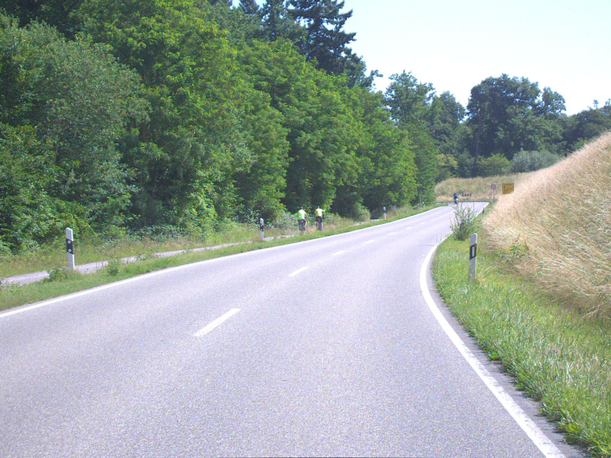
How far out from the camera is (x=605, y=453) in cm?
782

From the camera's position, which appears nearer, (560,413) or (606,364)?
(560,413)

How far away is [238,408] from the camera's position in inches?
392

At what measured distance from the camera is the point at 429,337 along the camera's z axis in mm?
15360

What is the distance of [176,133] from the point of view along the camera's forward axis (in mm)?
58070

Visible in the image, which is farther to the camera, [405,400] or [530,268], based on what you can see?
[530,268]

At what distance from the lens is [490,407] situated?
32.6 feet

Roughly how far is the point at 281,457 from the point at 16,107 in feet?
132

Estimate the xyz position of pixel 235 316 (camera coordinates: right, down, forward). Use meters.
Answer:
(-0.95, 1.18, 17.64)

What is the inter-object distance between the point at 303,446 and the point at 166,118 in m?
49.0

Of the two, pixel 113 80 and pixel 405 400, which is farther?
pixel 113 80

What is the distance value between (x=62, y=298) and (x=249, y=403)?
1061cm

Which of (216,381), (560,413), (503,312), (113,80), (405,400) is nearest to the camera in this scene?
(560,413)

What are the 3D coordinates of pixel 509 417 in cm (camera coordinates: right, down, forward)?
(151, 138, 965)

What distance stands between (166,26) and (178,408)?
48199 mm

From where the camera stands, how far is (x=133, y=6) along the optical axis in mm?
56851

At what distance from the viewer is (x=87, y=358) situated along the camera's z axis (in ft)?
42.1

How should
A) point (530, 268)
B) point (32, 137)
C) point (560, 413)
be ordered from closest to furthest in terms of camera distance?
point (560, 413)
point (530, 268)
point (32, 137)

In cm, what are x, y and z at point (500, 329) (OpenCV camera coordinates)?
(214, 110, 1436)

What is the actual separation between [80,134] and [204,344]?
36.9 meters

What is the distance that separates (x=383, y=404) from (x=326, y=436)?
5.29ft

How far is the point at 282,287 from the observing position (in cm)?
2400

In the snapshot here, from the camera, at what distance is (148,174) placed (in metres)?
56.9
